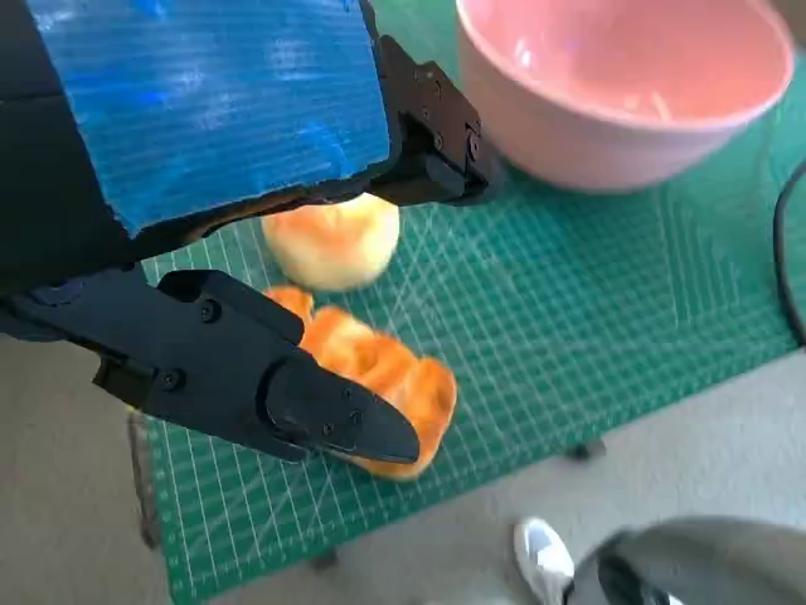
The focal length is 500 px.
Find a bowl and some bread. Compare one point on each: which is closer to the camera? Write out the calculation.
Bowl: pixel (602, 95), depth ~ 39.1 cm
Bread: pixel (336, 246), depth ~ 26.9 cm
Compare the depths: 26.9 < 39.1
Closer to the camera: bread
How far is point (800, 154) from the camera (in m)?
0.384
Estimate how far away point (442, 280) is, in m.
0.300
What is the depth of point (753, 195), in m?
0.358
